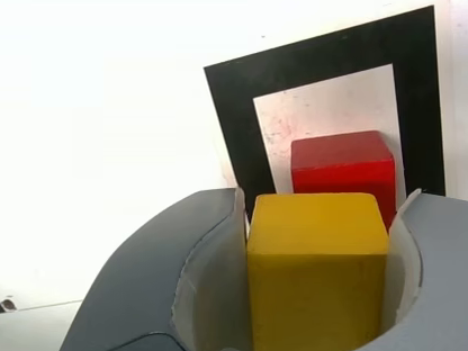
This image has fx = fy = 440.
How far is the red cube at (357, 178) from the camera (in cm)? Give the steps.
True size ≈ 3.8 cm
Edges: (293, 178), (395, 178)
Size in pixels = 395 − 293 = 102 px
Distance from the camera = focal length × true size ÷ size in pixels = 440 × 3.8 ÷ 102 = 16.4 cm
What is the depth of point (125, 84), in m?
0.201
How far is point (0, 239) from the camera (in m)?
0.250
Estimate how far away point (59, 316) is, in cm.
27.4
